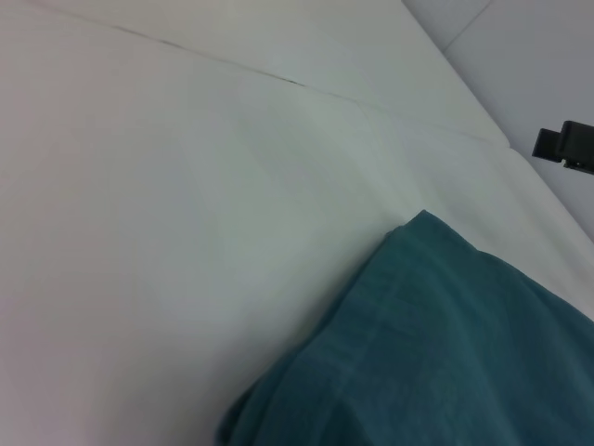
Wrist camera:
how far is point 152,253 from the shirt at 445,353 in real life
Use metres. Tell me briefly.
Approximately 0.185 meters.
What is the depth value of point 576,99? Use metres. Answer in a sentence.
The camera is 0.750 meters from point 576,99.
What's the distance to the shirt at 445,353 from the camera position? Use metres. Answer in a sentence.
The depth is 0.328 meters.
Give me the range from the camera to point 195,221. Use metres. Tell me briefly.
Roughly 0.264 meters.
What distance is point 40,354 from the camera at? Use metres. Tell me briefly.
0.179 meters or so.
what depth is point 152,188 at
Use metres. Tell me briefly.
About 0.260 meters from the camera.
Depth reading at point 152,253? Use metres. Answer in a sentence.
It's 0.235 meters away.
